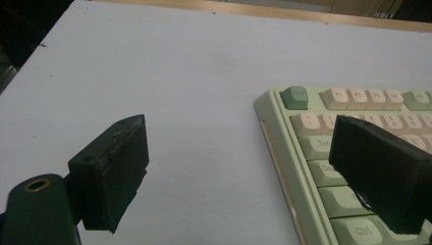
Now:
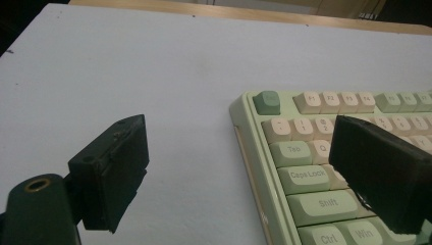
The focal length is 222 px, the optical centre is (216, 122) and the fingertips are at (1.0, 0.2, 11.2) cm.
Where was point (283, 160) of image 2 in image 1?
[314, 154]
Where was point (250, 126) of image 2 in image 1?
[278, 120]
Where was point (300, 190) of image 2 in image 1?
[332, 183]
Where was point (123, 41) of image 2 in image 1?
[147, 36]
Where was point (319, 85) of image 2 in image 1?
[341, 82]
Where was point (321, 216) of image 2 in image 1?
[354, 209]
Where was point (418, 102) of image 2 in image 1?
out of view
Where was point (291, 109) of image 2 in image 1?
[318, 105]
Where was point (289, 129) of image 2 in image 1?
[319, 123]
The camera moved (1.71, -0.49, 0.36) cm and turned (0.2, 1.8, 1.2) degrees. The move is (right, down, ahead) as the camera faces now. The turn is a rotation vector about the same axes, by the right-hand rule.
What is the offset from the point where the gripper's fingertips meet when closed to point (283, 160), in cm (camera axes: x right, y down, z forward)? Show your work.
Match in image 1: (314, 154)
Lens distortion: small
With the camera's turn undone = (314, 154) rotated by (-0.2, -1.8, -1.2) degrees = (306, 152)
Shift in x = 306 - 283 = 23 px
Pixels from centre = 306 - 216 = 90 px
Depth = (focal length * move right - pixels from centre * move ahead) / shift = (222 * 1.71 - 90 * 0.36) / 23 = (379.62 - 32.4) / 23 = 347.22 / 23 = 15.1 cm
Right of the camera = (x - centre x) * depth / focal length = (283 - 216) * 15.1 / 222 = 4.6 cm
Down from the camera = (y - centre y) * depth / focal length = (160 - 122) * 15.1 / 222 = 2.6 cm
From the fingertips = (right, down, depth) - fingertips = (4.6, 2.6, 15.1) - (1.0, 0.2, 11.2) = (3.6, 2.4, 3.9) cm
Between the fingers? no
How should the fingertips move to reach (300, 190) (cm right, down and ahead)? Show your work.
Match in image 1: (332, 183)
Lens distortion: small
With the camera's turn undone = (332, 183) rotated by (-0.2, -1.8, -1.2) degrees = (325, 181)
Shift in x = 325 - 300 = 25 px
Pixels from centre = 325 - 216 = 109 px
Depth = (focal length * move right - pixels from centre * move ahead) / shift = (222 * 1.71 - 109 * 0.36) / 25 = (379.62 - 39.24) / 25 = 340.38 / 25 = 13.6 cm
Right of the camera = (x - centre x) * depth / focal length = (300 - 216) * 13.6 / 222 = 5.1 cm
Down from the camera = (y - centre y) * depth / focal length = (190 - 122) * 13.6 / 222 = 4.2 cm
From the fingertips = (right, down, depth) - fingertips = (5.1, 4.2, 13.6) - (1.0, 0.2, 11.2) = (4.1, 4.0, 2.4) cm
Between the fingers? no
